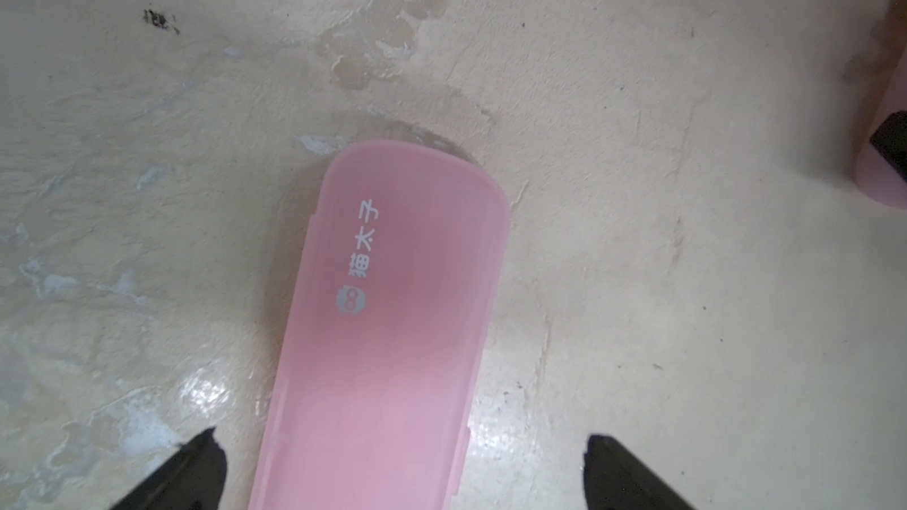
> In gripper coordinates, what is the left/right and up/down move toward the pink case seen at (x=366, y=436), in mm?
To center the pink case seen at (x=366, y=436) on the tool axis, the gripper moves 16 mm to the left and 34 mm down.
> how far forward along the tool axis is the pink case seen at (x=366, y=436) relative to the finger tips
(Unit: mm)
The pink case seen at (x=366, y=436) is 31 mm ahead.
